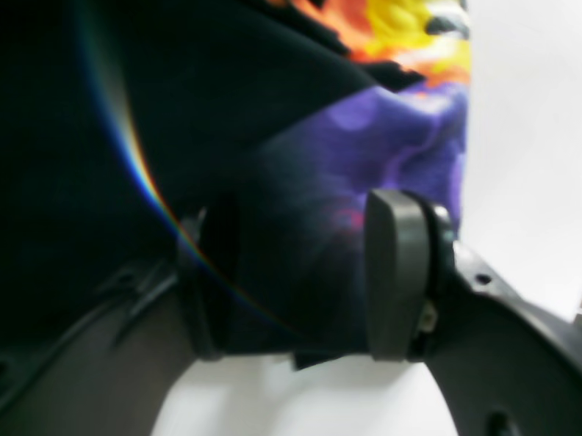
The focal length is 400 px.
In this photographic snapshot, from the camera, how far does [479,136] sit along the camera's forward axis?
0.581ft

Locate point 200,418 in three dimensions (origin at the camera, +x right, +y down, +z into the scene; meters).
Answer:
(-0.035, 0.077, 0.151)

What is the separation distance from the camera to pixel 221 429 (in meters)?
0.152

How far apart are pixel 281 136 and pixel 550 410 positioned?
0.095 m

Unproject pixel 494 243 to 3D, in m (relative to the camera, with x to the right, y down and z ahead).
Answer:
(0.094, 0.012, 0.179)

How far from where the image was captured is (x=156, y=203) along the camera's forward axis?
0.115m

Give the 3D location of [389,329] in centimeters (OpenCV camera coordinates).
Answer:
(2.2, 2.5, 8.8)

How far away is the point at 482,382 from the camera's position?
73 millimetres

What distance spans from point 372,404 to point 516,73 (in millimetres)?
161

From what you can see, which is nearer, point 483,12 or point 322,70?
point 322,70

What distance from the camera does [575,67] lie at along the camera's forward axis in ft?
0.612

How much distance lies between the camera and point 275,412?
0.512 feet

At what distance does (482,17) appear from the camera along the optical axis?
0.583 ft

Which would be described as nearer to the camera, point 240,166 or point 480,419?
point 480,419

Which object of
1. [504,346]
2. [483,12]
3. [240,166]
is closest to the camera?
[504,346]

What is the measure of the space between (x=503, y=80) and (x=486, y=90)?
10 mm

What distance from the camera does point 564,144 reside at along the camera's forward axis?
18.7 cm

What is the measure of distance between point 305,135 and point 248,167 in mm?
20

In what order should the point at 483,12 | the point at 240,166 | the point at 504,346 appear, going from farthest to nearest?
1. the point at 483,12
2. the point at 240,166
3. the point at 504,346

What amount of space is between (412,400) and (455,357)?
9.9cm

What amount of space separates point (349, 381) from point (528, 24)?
179mm

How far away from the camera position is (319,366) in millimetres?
160
